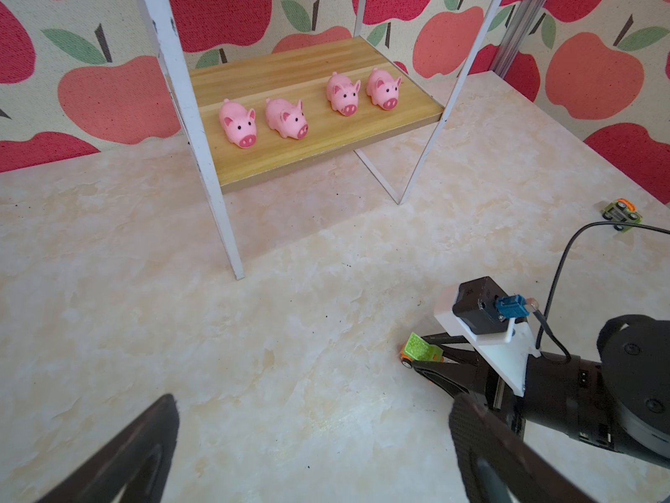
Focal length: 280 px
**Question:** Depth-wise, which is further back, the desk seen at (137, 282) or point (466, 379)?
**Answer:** The more distant is the desk seen at (137, 282).

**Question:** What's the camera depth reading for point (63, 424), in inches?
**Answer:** Roughly 10.9 inches.

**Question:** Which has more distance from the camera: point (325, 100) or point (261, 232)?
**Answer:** point (261, 232)

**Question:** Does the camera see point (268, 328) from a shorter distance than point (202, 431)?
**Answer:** no

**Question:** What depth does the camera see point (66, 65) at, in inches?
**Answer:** 14.9 inches or so.

